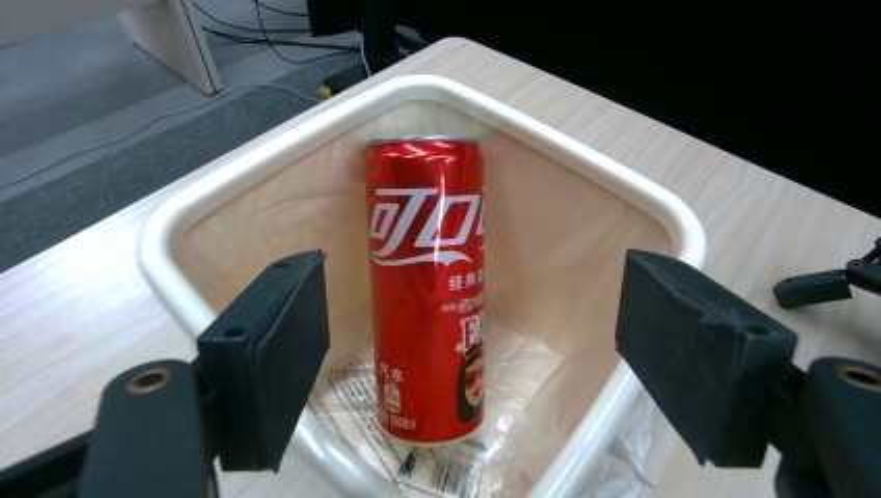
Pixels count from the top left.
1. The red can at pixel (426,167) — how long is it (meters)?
0.138 m.
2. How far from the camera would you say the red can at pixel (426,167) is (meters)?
0.192 m.
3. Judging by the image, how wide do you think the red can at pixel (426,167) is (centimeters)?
5.1 cm.
